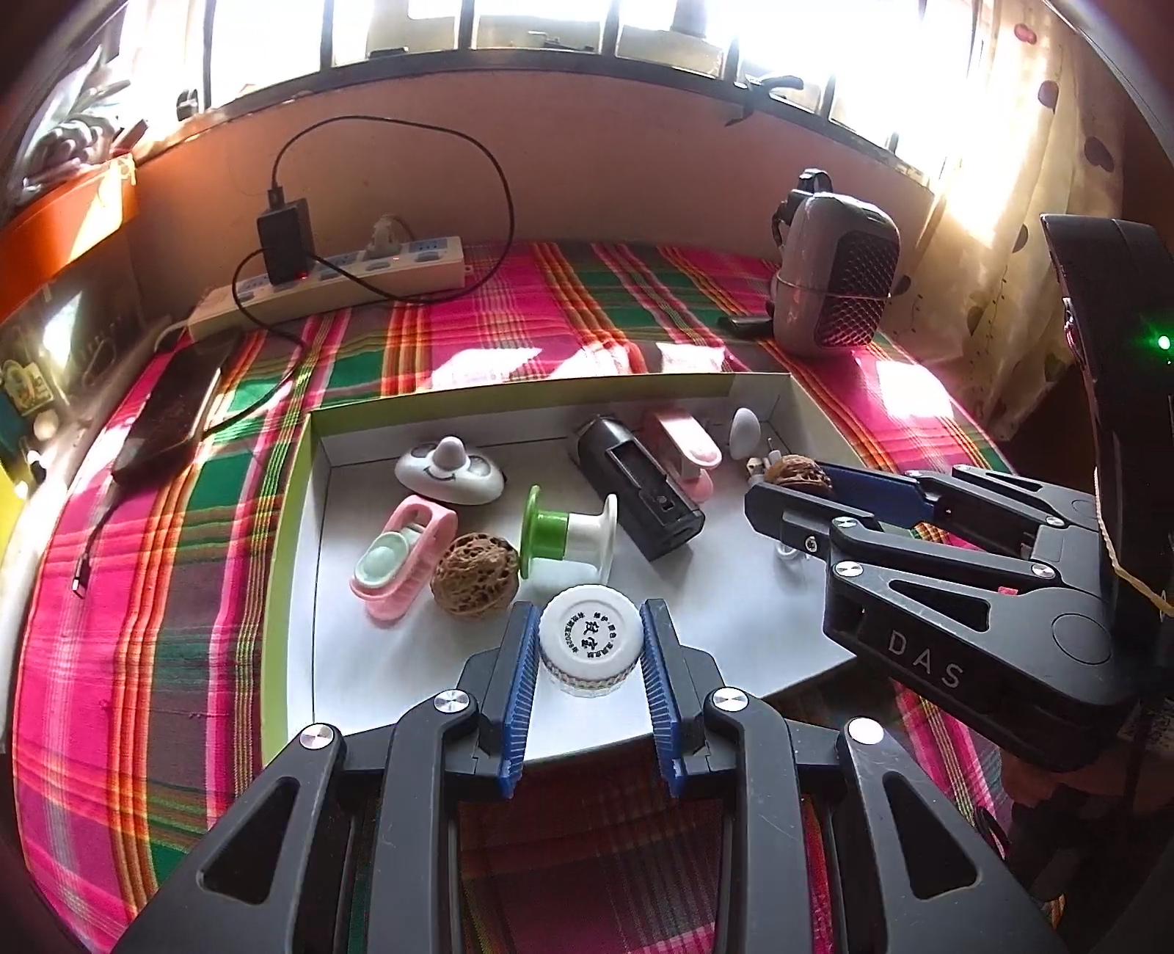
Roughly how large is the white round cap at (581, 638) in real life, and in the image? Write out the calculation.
True span: about 2.6 cm
Endpoints: (540, 644), (642, 630)
Apparent span = sqrt((642 - 540)^2 + (644 - 630)^2) = 103 px
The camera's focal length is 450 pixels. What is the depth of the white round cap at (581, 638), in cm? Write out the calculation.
Distance from the camera = focal length * true span / apparent span = 450 * 2.6 / 103 = 11.4 cm
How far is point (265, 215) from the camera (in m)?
0.235
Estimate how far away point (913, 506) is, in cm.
13.1
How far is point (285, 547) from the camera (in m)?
0.128
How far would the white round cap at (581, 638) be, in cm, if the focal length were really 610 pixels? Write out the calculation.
Distance from the camera = focal length * true span / apparent span = 610 * 2.6 / 103 = 15.4 cm
